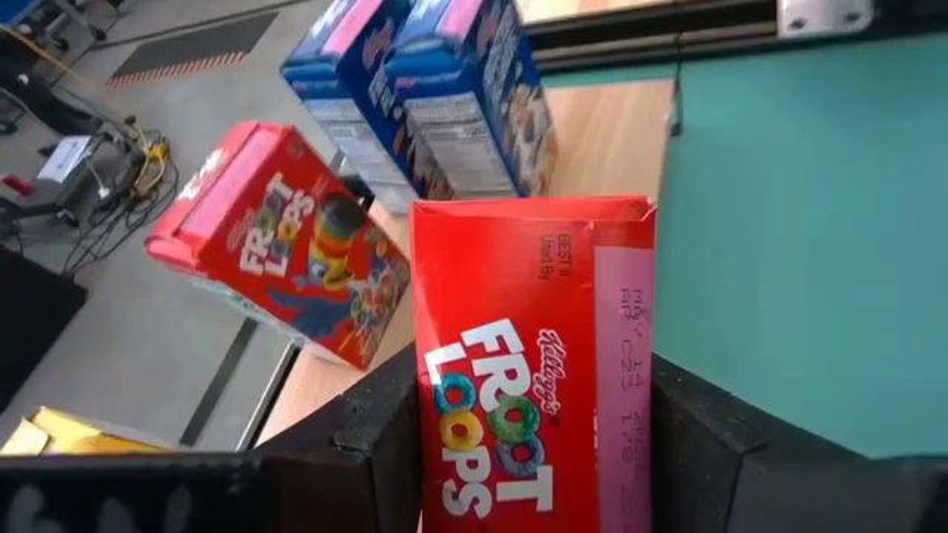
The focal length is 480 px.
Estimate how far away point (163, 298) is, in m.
1.86
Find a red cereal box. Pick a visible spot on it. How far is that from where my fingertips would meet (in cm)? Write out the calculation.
Where the fingertips would meet: pixel (522, 354), depth ≈ 11.0 cm
Red cereal box: pixel (531, 267), depth ≈ 7.5 cm
Ahead = object depth − fingertip depth = 7.5 − 11.0 = -3.5 cm
Right of the fingertips ≈ -0.2 cm
Down from the fingertips ≈ -2.0 cm
Straight-line distance = √(ahead² + right² + down²) = √((-3.5)² + (-0.2)² + (-2.0)²) = 4.0 cm
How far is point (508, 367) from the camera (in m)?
0.08
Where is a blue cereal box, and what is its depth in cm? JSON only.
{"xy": [462, 68], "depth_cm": 19.9}
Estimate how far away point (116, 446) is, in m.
0.15
